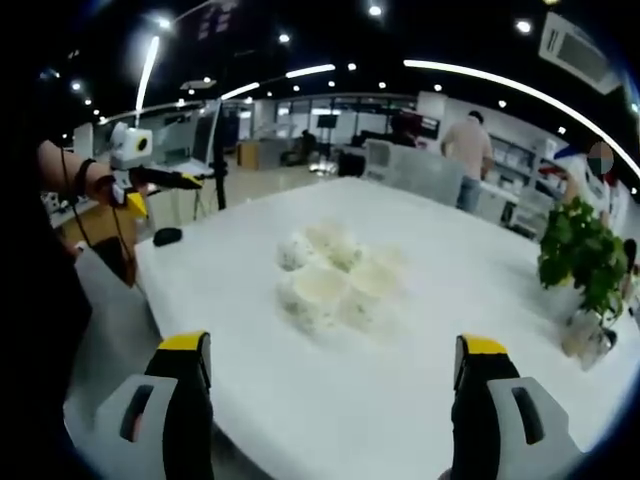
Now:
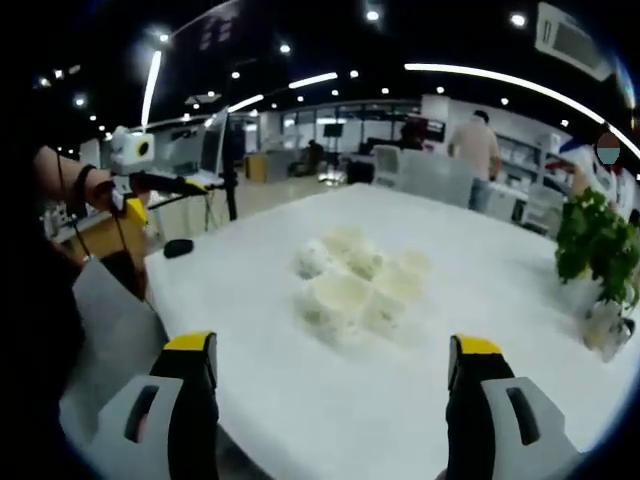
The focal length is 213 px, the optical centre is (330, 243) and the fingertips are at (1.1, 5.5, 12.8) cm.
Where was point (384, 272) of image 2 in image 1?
[363, 266]
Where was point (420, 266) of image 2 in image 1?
[400, 262]
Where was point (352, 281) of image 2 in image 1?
[331, 274]
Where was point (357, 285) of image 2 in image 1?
[336, 278]
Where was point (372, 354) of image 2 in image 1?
[347, 346]
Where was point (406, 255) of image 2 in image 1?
[388, 251]
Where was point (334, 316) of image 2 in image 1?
[310, 307]
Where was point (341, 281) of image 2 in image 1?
[321, 274]
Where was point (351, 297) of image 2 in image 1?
[329, 290]
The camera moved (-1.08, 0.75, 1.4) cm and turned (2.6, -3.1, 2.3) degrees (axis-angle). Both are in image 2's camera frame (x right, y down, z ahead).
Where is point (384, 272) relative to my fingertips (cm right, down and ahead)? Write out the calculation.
In image 1: (363, 266)
Lens distortion: small
With the camera's turn undone = (363, 266) rotated by (-2.6, 3.1, -2.3) degrees = (376, 275)
Disparity in x = 376 - 384 = -8 px, too small to triangulate
Estimated depth ≈ 29.9 cm
Right of the camera ≈ 7.9 cm
Down from the camera ≈ 4.2 cm
From the fingertips = (right, down, depth) - fingertips = (7.9, 4.2, 29.9) - (1.1, 5.5, 12.8) = (6.8, -1.3, 17.1) cm
Is that point where the fingertips would close? no
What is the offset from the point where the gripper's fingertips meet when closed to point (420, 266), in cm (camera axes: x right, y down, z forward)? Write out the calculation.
In image 1: (400, 262)
Lens distortion: small
With the camera's turn undone = (400, 262) rotated by (-2.6, 3.1, -2.3) degrees = (414, 269)
Disparity in x = 414 - 420 = -6 px, too small to triangulate
Estimated depth ≈ 32.6 cm
Right of the camera ≈ 14.8 cm
Down from the camera ≈ 3.8 cm
From the fingertips = (right, down, depth) - fingertips = (14.8, 3.8, 32.6) - (1.1, 5.5, 12.8) = (13.7, -1.7, 19.8) cm
Is that point where the fingertips would close? no
